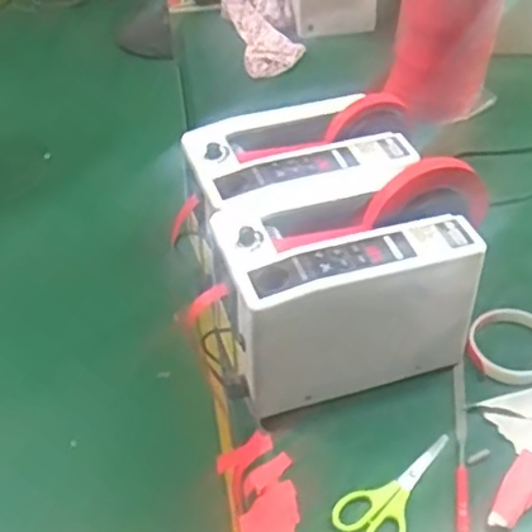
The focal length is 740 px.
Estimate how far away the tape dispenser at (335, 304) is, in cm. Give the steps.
Endpoints: (185, 321), (484, 241)
Actual span ≈ 28.2 cm
Span in pixels = √((484 − 185)² + (321 − 241)²) = 310 px
Depth = focal length × actual span ÷ span in pixels = 740 × 28.2 ÷ 310 = 67.3 cm
